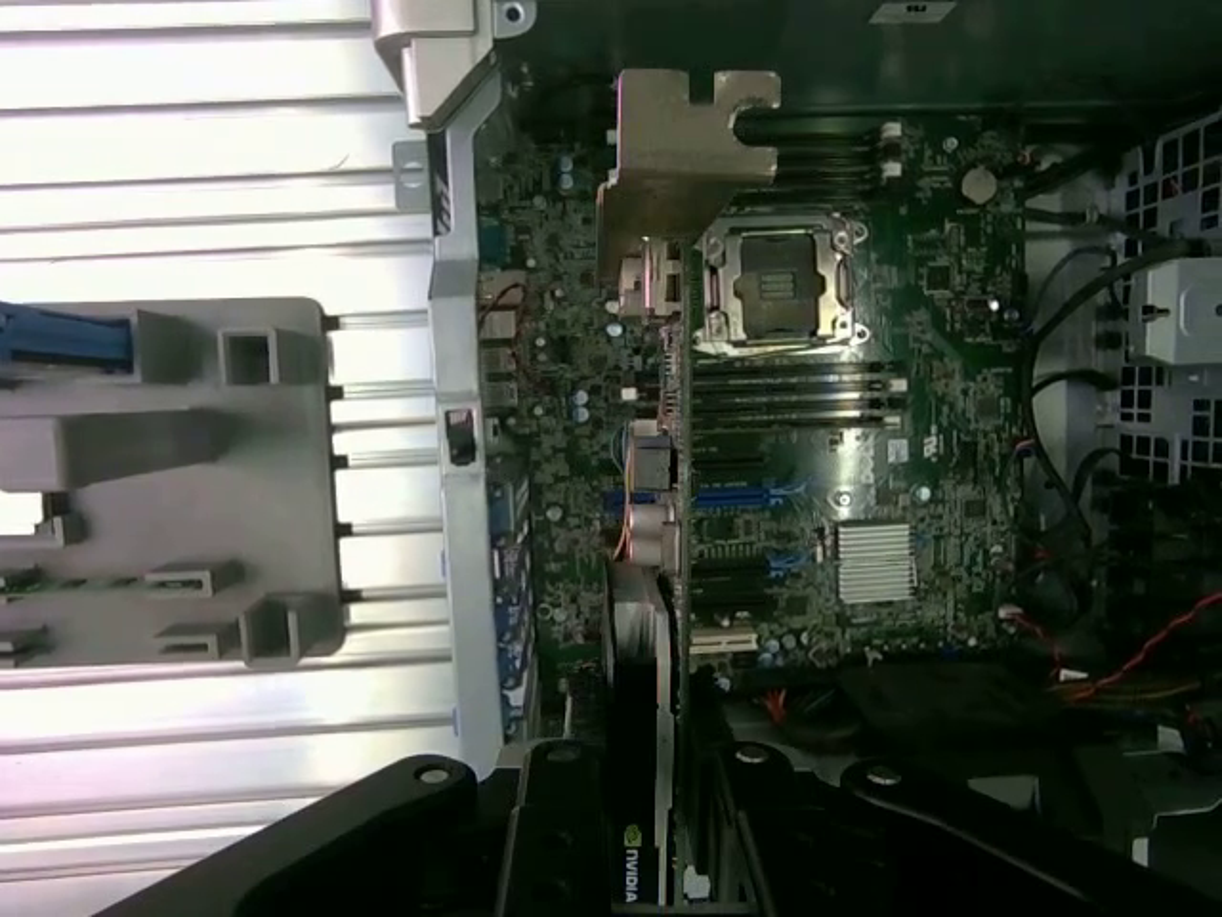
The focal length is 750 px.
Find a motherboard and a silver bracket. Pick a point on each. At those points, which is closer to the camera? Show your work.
Motherboard: pixel (846, 333), depth ≈ 41.8 cm
Silver bracket: pixel (680, 167), depth ≈ 11.5 cm
Comparison: 11.5 < 41.8
Closer: silver bracket
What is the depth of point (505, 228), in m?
0.405
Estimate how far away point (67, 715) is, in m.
0.443
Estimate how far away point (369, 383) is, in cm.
43.1
